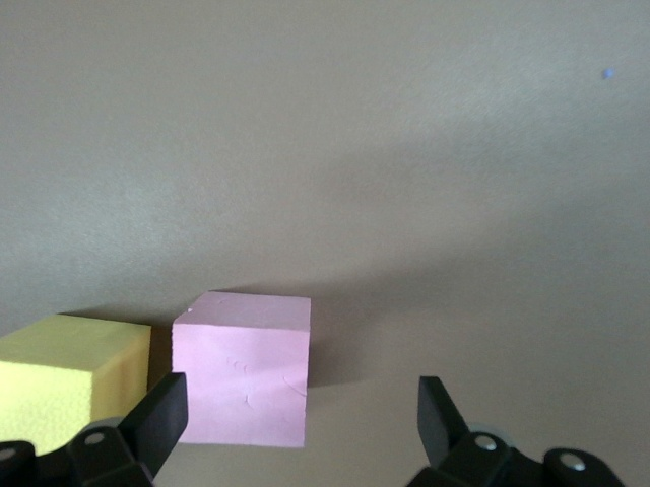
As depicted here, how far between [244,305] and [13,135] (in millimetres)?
166

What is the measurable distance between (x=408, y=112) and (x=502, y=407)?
19.5 cm

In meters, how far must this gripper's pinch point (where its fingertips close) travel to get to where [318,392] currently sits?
0.089

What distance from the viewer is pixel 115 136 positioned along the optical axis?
0.739 ft

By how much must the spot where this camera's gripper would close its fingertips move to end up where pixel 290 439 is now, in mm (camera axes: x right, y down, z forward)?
(-8, 30, 25)

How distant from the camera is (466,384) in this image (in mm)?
250

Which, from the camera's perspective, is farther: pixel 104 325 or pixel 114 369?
pixel 104 325

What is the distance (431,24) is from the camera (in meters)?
0.220

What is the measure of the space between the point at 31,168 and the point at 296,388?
19.7cm

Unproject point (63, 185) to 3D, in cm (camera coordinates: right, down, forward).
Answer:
(-15.5, -3.7, 22.8)

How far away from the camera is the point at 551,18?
221 mm

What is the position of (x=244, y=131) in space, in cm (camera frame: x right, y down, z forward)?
(-4.8, -6.7, 22.6)

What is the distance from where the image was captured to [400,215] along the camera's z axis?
0.235 meters

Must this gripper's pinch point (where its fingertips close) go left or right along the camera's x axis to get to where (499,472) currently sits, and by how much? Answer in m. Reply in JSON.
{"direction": "right", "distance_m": 0.051}

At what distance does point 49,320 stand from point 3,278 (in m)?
0.040

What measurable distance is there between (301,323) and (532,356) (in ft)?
0.513

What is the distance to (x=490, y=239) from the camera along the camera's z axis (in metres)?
0.238

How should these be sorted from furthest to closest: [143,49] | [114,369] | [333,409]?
[333,409] → [143,49] → [114,369]

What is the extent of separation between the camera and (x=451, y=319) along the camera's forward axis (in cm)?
24.4

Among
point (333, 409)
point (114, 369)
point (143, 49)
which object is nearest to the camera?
point (114, 369)

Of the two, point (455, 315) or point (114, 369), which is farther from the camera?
point (455, 315)

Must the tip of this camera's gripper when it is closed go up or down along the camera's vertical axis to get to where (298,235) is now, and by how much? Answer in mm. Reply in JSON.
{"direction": "up", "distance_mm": 69}

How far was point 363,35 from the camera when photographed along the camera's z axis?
22.0 cm

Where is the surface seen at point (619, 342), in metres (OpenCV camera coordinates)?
(0.185, 0.060, 0.248)

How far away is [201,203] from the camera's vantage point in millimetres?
231

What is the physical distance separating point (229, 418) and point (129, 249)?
118 millimetres
